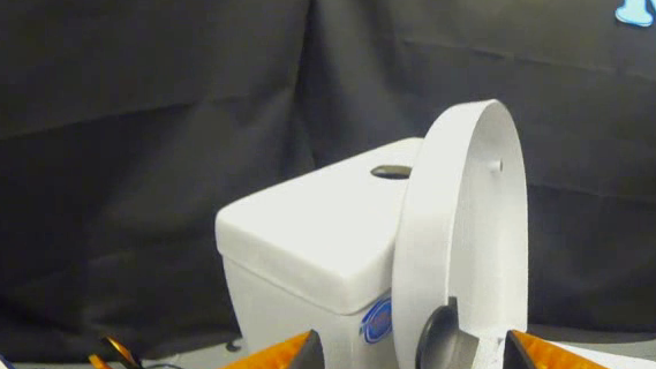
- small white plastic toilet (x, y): [322, 260]
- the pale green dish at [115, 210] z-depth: Not in this picture.
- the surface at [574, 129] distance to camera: 0.883 metres.
